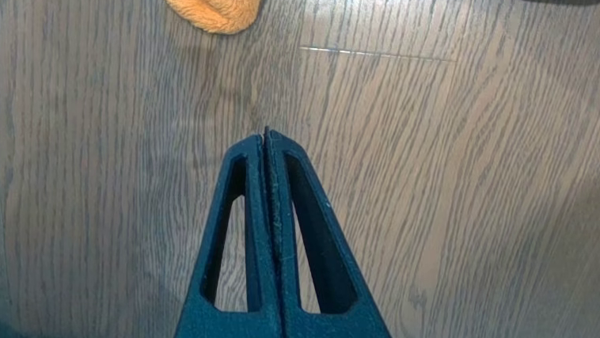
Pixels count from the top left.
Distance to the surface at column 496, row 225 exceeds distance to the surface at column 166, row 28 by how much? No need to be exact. 10cm.
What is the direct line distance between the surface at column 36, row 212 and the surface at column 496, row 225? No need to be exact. 42cm.
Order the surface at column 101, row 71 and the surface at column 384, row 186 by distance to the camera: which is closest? The surface at column 101, row 71.
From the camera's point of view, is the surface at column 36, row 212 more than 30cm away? Yes.
